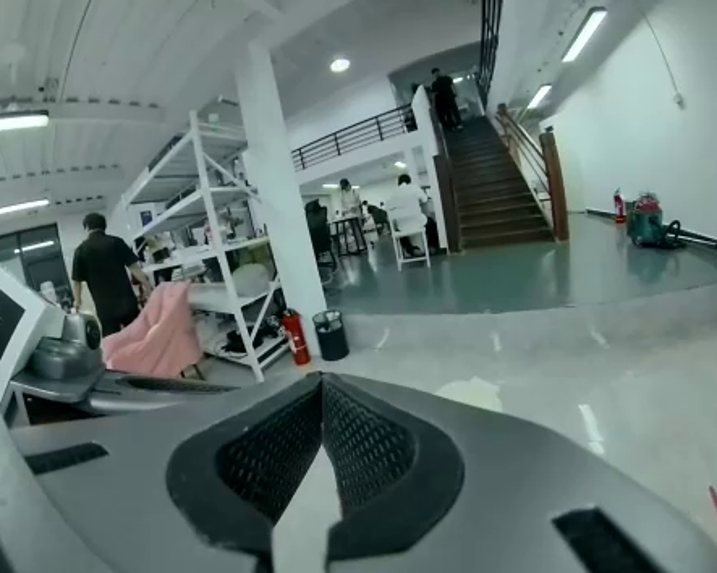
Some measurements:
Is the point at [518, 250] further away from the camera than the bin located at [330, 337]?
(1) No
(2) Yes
(2)
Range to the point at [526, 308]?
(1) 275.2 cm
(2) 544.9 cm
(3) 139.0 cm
(3)
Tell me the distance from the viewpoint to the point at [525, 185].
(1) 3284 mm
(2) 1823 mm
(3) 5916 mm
(1)
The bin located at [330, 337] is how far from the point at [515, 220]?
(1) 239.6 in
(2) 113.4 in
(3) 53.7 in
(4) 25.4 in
(2)
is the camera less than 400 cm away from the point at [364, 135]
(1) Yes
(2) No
(2)
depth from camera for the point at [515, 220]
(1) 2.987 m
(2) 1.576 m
(1)
